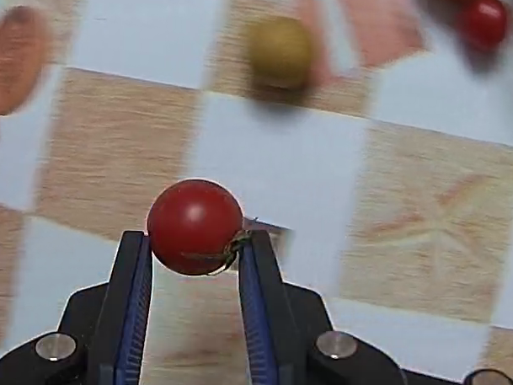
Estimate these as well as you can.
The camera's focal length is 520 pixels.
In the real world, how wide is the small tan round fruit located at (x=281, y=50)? ~23 millimetres
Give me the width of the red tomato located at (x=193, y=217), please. ~21 millimetres
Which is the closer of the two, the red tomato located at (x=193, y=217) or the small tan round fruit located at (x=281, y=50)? The red tomato
